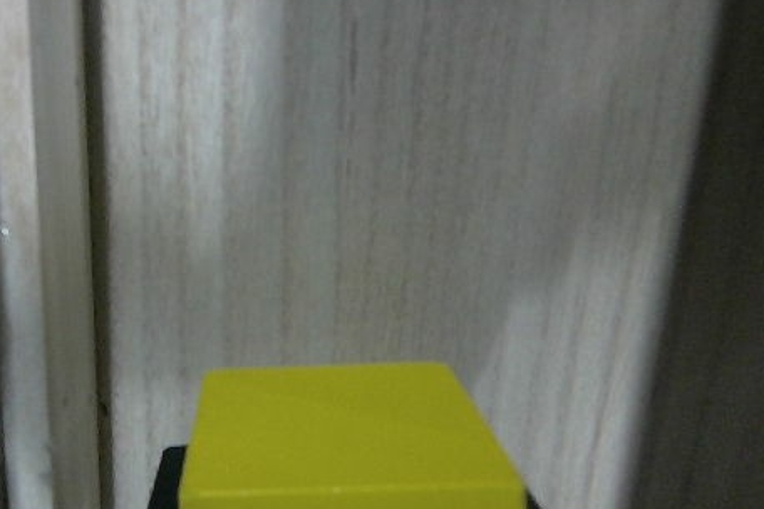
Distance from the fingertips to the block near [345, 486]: 56mm.
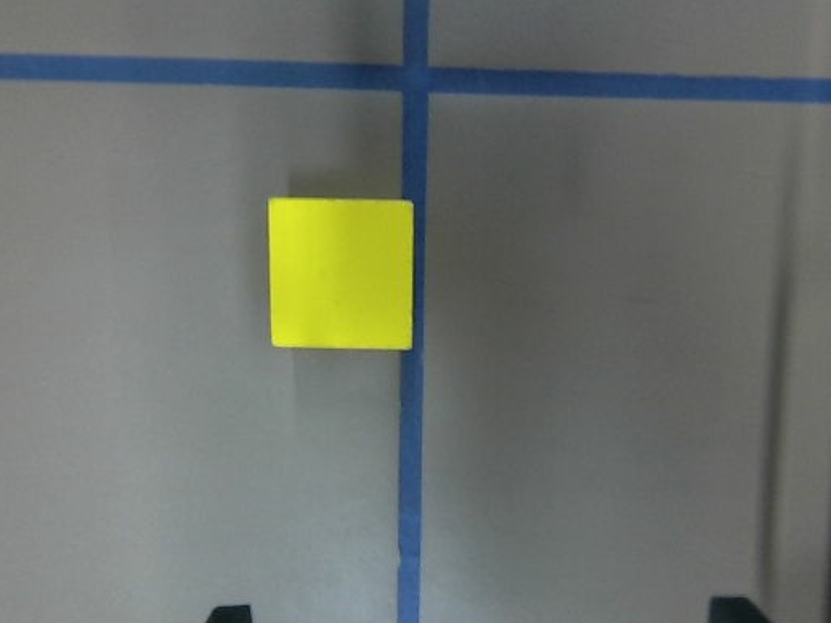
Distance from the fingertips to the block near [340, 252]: 139mm.
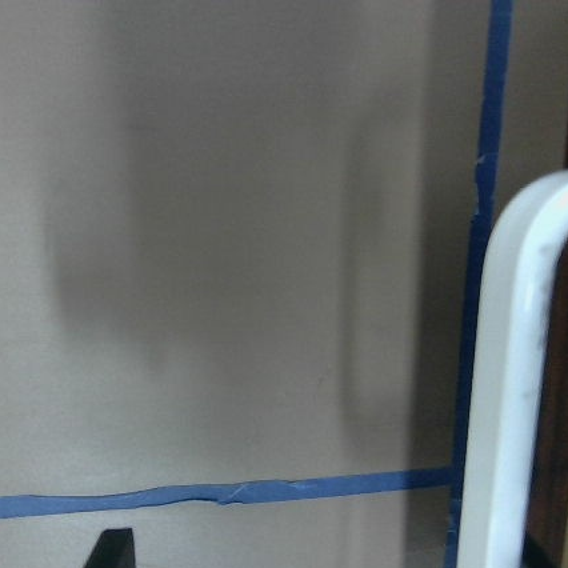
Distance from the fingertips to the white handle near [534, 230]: 96mm.
